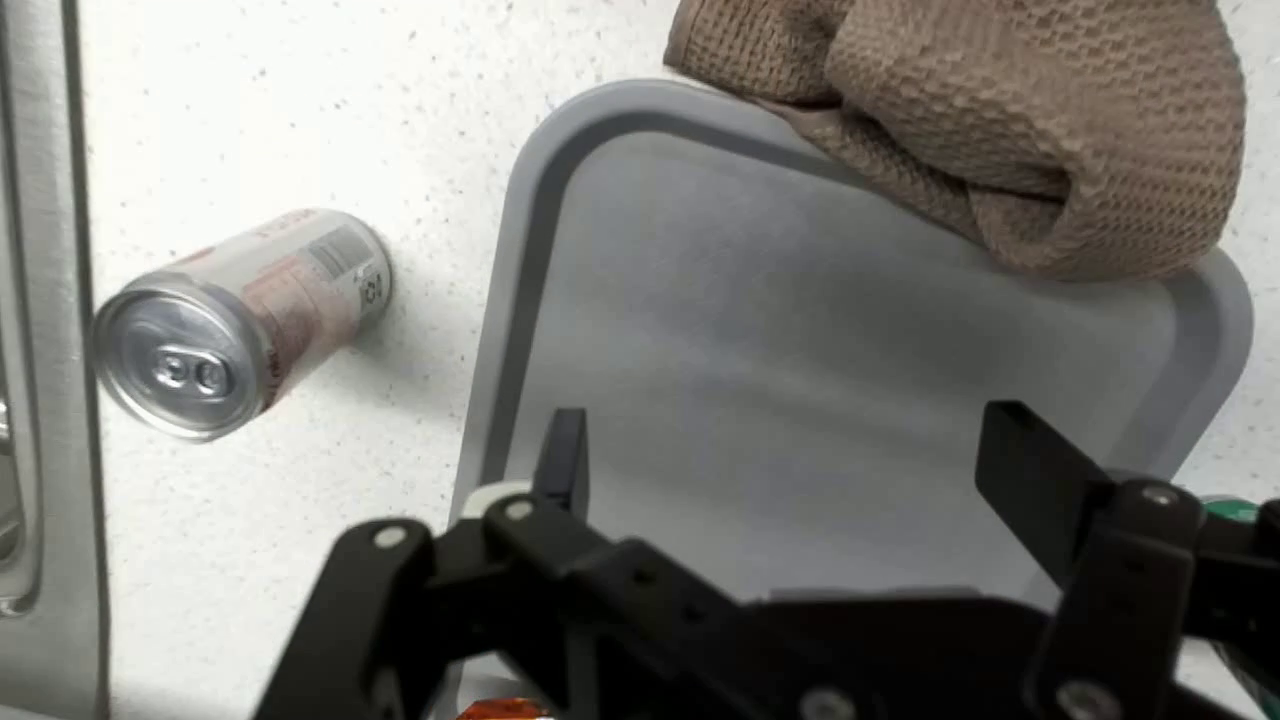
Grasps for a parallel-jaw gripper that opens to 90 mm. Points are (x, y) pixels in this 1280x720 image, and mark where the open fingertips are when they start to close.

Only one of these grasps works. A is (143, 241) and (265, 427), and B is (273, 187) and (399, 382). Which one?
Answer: A

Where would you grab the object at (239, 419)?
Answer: [[153, 235], [306, 413]]

